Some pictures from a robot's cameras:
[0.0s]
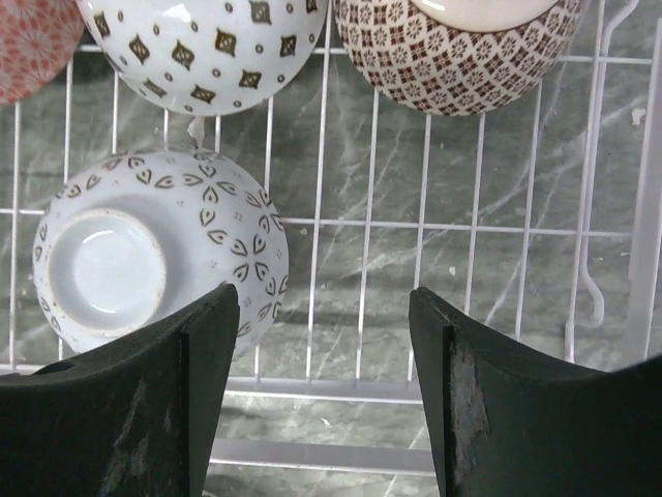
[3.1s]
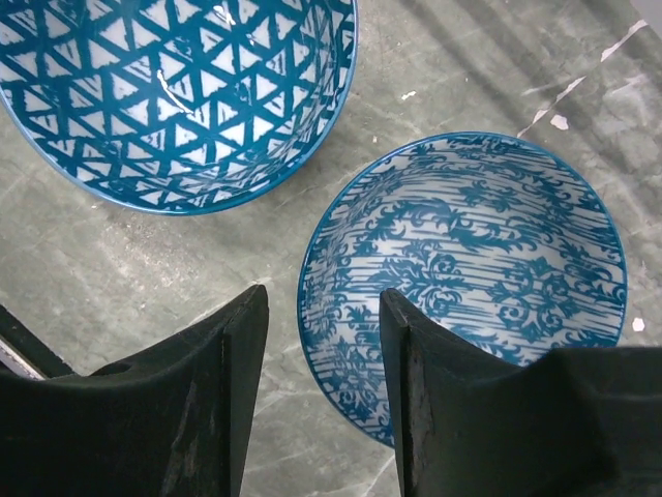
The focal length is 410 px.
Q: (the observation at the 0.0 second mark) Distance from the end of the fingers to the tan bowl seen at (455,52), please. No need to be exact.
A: 10 cm.
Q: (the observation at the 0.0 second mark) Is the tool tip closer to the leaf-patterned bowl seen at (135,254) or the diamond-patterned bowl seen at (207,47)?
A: The leaf-patterned bowl.
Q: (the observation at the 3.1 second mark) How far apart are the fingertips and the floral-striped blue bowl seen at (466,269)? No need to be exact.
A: 7 cm.
